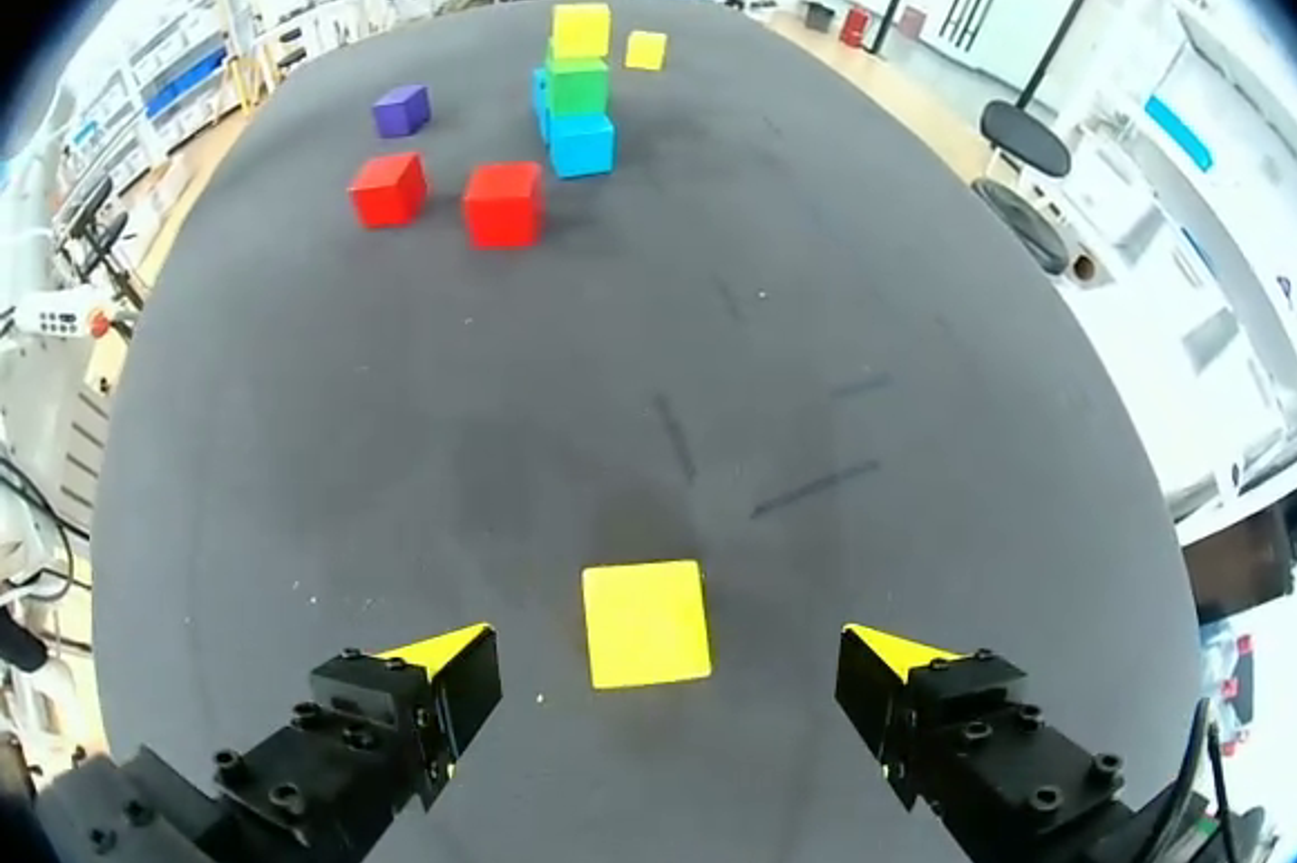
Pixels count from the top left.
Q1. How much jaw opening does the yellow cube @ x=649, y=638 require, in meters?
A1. 0.029 m

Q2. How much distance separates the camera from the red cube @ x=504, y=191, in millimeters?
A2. 166 mm

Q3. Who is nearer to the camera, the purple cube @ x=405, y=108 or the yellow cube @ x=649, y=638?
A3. The yellow cube

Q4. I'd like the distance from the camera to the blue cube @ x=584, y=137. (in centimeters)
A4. 19.8 cm

